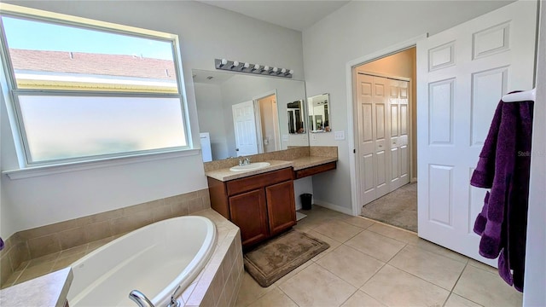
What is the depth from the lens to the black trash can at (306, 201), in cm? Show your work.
Edges: (306, 193), (306, 210)
Actual size across the line of sight ≈ 27.2 cm
Apparent size = 210 - 193 = 17 px
Focal length ≈ 210 px
Depth = focal length × actual size / apparent size = 210 × 27.2 / 17 = 336.0 cm
